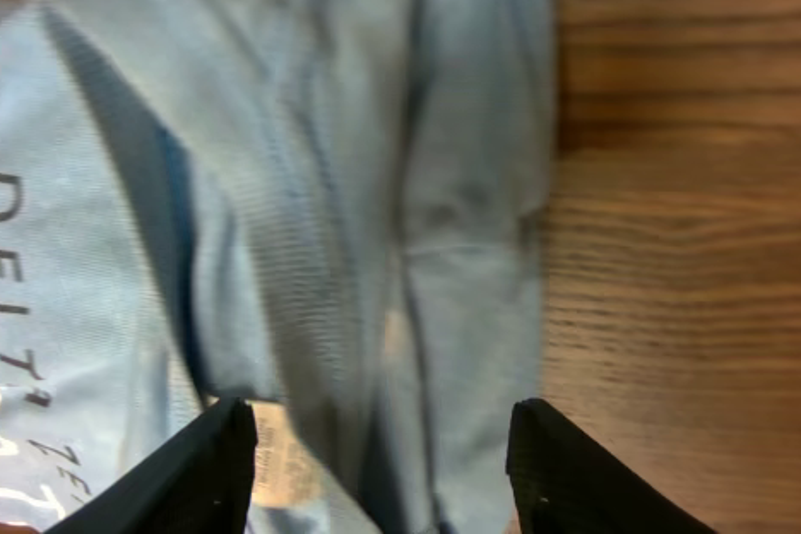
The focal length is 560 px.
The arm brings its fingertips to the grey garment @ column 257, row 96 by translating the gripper 2.2 centimetres to the left, 5.1 centimetres up and 2.6 centimetres forward.
